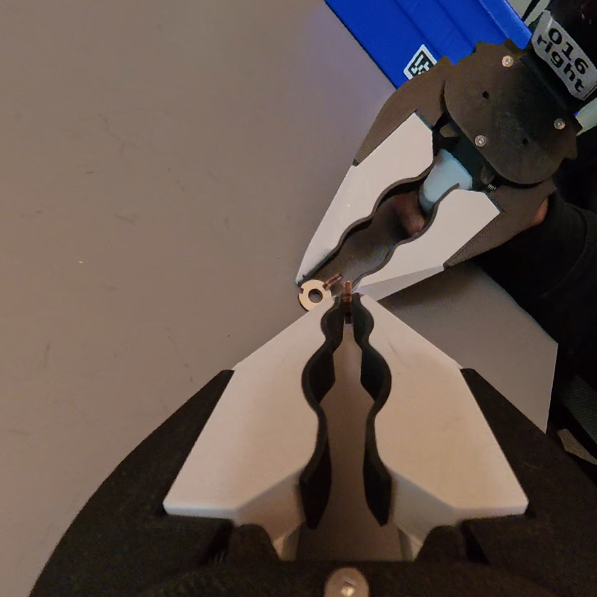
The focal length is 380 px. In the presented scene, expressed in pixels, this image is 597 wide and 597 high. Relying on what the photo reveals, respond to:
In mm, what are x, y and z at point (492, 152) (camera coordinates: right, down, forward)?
(98, -71, 183)

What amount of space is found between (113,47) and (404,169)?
0.163 meters

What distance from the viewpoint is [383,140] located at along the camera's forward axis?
0.630 feet

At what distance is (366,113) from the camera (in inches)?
13.79

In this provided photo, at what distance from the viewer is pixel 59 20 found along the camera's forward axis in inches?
8.53

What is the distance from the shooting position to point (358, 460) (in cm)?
16.4

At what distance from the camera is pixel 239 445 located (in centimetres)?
7.5

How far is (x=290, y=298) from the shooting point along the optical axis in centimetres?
19.5

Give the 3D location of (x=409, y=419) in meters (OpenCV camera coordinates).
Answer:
(0.024, 0.026, 0.076)

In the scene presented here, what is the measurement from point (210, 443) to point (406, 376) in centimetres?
4.7

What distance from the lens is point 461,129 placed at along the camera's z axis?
0.185m

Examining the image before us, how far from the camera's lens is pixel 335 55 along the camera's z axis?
0.374m

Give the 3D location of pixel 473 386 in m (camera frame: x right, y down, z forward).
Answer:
(0.042, 0.021, 0.083)

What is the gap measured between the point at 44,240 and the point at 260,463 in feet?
0.418

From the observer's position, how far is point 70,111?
0.191m
